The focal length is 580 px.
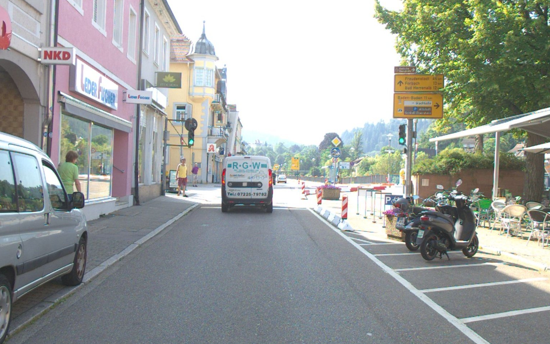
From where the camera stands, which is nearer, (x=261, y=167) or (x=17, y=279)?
(x=17, y=279)

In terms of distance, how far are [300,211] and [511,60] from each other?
8.32 m

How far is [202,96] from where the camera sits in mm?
51791

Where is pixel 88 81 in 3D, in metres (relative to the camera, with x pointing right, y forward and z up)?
(-4.44, 13.69, 2.04)

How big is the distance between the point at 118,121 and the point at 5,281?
13.1 m

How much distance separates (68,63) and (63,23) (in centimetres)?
179

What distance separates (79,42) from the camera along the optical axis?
13371mm

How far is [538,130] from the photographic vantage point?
68.9ft

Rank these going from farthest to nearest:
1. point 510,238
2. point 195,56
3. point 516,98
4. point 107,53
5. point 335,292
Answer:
point 195,56 → point 516,98 → point 107,53 → point 510,238 → point 335,292

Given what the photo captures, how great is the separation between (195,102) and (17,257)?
48.0m

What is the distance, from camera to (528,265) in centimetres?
1013

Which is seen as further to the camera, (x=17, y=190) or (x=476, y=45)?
(x=476, y=45)

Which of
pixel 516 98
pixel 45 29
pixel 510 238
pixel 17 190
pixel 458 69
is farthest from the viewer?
pixel 516 98

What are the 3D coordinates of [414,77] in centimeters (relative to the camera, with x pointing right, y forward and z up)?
(630, 2670, 407)

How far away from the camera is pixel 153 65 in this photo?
2347 centimetres

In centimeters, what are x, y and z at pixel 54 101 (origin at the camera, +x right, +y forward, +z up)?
(-447, 1164, 136)

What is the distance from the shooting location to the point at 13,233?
442 cm

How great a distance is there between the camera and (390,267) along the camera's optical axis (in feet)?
30.0

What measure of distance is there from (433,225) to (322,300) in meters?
3.84

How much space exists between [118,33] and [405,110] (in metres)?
14.1

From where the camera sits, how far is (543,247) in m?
12.5

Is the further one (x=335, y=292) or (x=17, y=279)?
(x=335, y=292)

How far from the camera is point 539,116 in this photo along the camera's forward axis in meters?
18.3
